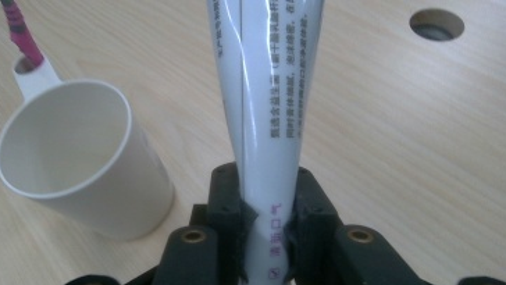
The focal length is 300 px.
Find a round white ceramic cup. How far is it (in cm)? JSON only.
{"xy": [78, 161], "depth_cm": 21.6}
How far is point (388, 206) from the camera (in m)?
0.224
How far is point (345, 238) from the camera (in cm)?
6.9
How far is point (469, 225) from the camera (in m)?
0.211
